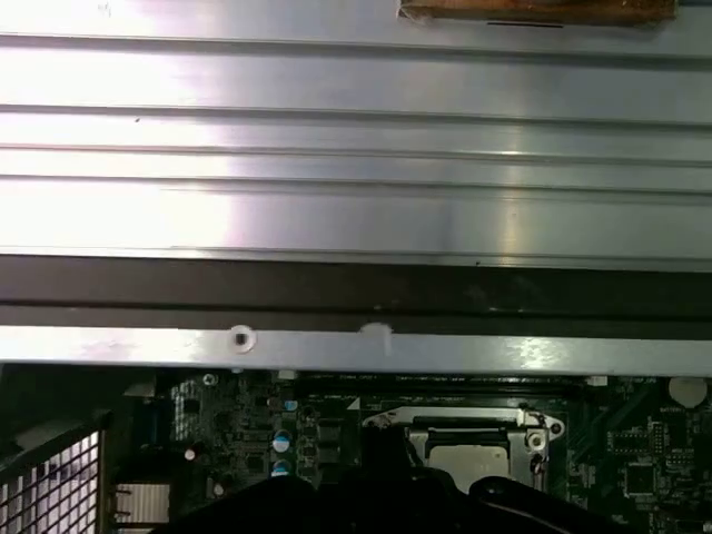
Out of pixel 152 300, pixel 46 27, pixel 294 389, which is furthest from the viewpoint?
pixel 46 27

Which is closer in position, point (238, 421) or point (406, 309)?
point (406, 309)

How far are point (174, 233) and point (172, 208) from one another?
14 mm

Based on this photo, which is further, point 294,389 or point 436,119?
point 436,119

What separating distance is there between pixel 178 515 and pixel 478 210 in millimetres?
224

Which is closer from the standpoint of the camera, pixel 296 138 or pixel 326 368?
pixel 326 368

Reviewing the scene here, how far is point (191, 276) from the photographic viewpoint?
2.93 inches

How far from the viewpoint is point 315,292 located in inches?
2.94

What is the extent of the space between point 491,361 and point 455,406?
0.523ft

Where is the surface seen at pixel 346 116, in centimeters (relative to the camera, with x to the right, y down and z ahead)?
(-0.5, -9.0, 25.1)

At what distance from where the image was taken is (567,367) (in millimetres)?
76

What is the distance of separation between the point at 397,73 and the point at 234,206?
12.1 centimetres

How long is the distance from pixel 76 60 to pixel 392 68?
17.7 cm

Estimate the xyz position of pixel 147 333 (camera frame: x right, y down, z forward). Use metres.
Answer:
(-0.035, 0.010, 0.075)

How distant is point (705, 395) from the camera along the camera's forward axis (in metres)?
0.229

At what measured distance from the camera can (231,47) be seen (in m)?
0.248

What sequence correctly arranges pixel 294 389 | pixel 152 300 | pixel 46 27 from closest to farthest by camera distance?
pixel 152 300 → pixel 294 389 → pixel 46 27

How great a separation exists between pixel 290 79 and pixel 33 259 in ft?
0.675

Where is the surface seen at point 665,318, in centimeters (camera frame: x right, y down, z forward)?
(5.5, 0.8, 7.7)

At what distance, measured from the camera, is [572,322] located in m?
0.077

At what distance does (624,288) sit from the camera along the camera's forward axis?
0.076 m

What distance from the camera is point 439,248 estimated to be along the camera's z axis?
0.259m

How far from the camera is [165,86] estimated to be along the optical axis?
0.244 meters
